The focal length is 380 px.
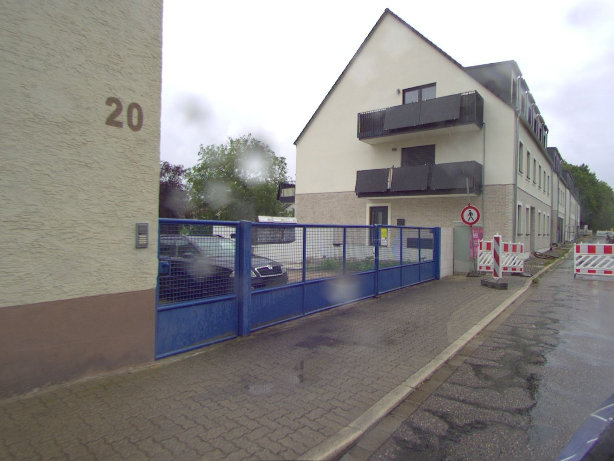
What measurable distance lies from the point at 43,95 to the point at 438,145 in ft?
58.4

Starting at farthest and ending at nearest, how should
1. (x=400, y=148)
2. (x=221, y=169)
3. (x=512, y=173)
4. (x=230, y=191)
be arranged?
1. (x=221, y=169)
2. (x=230, y=191)
3. (x=400, y=148)
4. (x=512, y=173)

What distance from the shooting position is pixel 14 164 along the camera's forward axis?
9.82ft

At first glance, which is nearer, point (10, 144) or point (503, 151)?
point (10, 144)

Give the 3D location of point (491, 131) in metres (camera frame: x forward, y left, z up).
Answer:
(17.12, -8.20, 4.22)

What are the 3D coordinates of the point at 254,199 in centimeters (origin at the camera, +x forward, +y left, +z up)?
(4307, 598, 335)

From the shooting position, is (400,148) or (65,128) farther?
(400,148)

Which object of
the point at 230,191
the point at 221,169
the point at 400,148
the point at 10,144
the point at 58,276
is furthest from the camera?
the point at 221,169

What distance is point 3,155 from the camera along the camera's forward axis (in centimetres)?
294

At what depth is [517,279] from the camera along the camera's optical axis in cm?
1069

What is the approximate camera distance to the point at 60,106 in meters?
3.23

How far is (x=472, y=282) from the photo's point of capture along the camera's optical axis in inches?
410

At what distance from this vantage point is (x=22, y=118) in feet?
9.96

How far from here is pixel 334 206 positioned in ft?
72.5

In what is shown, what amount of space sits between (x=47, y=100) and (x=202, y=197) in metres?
47.5

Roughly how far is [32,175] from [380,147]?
18.7m

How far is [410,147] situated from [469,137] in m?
2.88

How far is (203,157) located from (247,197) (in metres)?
8.60

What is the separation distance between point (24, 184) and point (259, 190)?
40065mm

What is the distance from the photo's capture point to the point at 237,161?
149 feet

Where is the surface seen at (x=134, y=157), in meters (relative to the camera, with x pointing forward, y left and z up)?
(3.80, 1.75, 0.71)

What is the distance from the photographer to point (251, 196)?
43.5 meters

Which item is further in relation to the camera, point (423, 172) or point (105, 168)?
point (423, 172)
